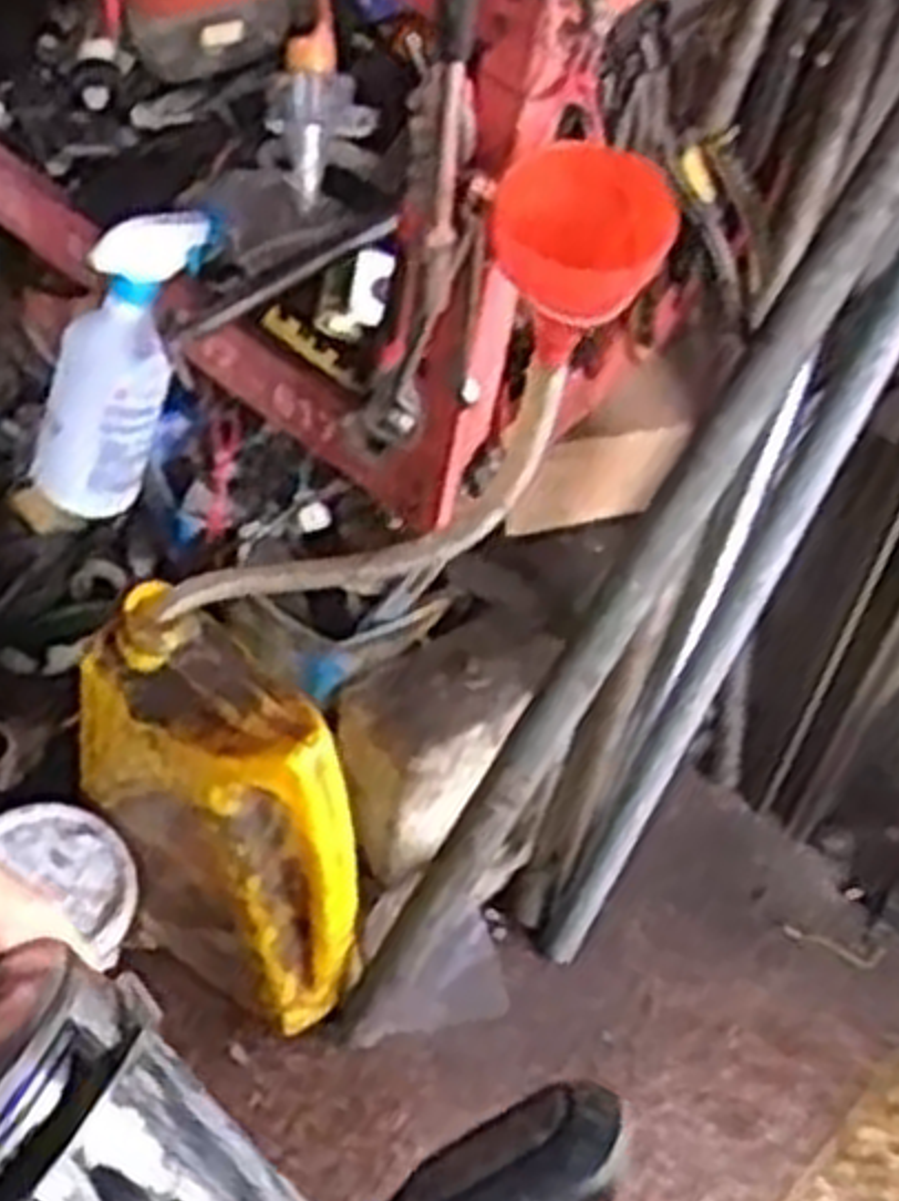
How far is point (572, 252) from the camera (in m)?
0.761
